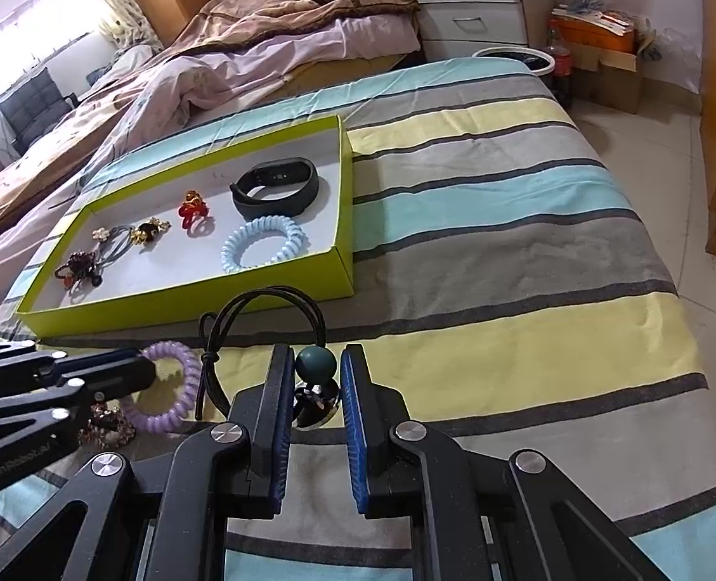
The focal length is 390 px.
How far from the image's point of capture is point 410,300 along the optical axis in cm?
18.9

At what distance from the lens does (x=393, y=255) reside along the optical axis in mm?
210

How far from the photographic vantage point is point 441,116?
0.291m

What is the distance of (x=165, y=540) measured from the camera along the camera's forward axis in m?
0.047

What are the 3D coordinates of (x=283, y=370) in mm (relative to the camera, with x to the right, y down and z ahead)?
(-20, 22, 104)

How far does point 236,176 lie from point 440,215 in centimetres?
18.0

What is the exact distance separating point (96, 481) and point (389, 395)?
0.235 feet

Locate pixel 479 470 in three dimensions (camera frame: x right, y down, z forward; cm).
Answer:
(2.7, 3.8, 7.4)

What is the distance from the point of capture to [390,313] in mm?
187

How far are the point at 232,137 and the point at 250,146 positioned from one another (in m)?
0.115

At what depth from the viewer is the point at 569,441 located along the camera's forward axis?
12.6 cm

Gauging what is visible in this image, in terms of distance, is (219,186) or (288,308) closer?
(288,308)

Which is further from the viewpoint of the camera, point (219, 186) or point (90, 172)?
point (90, 172)

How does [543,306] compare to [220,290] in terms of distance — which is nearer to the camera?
[543,306]

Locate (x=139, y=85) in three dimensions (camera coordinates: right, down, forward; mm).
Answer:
(-875, -831, 1248)

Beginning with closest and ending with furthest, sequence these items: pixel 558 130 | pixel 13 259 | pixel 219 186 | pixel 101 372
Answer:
pixel 101 372 < pixel 558 130 < pixel 219 186 < pixel 13 259

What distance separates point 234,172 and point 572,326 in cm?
27.4

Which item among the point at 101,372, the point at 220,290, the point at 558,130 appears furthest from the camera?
the point at 558,130

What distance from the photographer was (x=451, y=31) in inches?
40.72

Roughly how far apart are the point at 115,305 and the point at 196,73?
77.4 centimetres

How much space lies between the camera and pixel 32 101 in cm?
169.3

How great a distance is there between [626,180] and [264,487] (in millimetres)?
1135

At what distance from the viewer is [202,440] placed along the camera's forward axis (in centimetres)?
7.3
